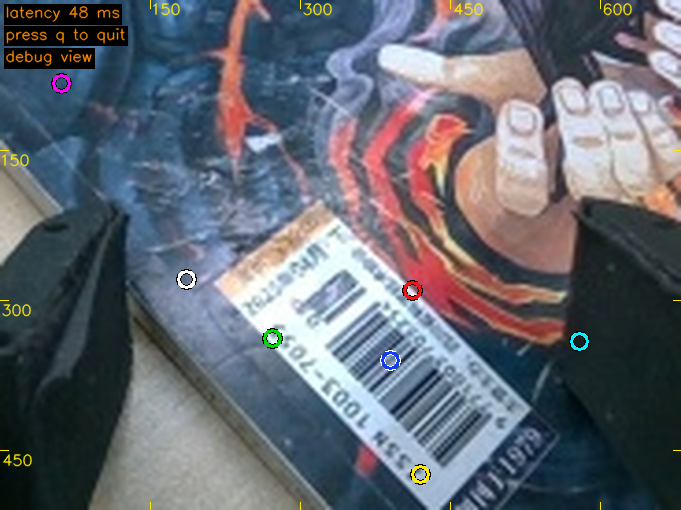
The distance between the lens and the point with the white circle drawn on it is 9.5 centimetres.
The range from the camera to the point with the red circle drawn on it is 9.8 centimetres.
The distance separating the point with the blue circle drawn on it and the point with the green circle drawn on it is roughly 1.4 centimetres.
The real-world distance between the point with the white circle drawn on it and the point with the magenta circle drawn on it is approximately 3.4 centimetres.
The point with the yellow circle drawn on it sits 9.5 centimetres from the camera.
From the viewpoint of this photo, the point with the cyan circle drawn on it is 9.2 centimetres away.
